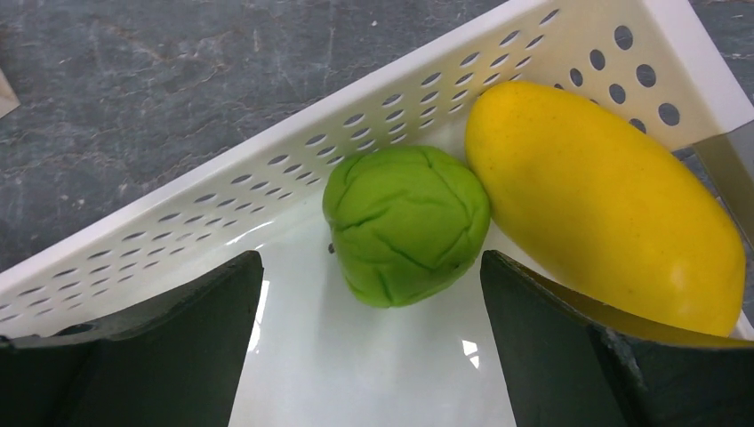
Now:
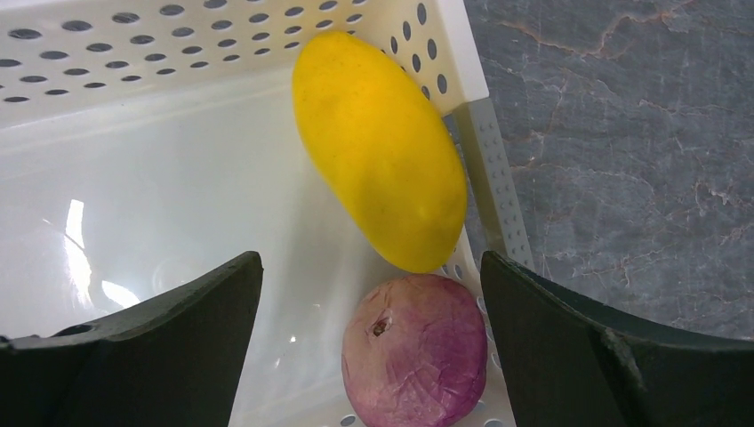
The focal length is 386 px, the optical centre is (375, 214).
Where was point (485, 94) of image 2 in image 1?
[750, 115]
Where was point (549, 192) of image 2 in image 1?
out of view
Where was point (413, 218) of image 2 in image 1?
[676, 297]
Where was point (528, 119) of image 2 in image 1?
out of view
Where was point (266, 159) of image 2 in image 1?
hidden
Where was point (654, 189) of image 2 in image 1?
out of view
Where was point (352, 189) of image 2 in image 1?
[578, 266]
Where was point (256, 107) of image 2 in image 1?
hidden
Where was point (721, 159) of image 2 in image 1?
out of view
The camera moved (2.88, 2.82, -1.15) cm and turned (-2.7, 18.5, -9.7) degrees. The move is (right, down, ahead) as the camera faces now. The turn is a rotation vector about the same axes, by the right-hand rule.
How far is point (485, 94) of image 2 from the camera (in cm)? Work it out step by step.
Same point in image 1: (750, 115)
Lens distortion: small
Without the rotation = (750, 115) rotated by (2.7, -18.5, 9.7) degrees = (572, 161)
Disparity in x = 572 - 485 = 87 px
Pixels from centre = 572 - 375 = 197 px
Depth = (focal length · move right - pixels from centre · move ahead) / disparity = (386 · 2.88 - 197 · (-1.15)) / 87 = (1111.68 - (-226.55)) / 87 = 1338.23 / 87 = 15.4 cm
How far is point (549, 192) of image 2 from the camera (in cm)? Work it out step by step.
Same point in image 1: out of view, so can't triangulate
Estimated depth ≈ 25.6 cm
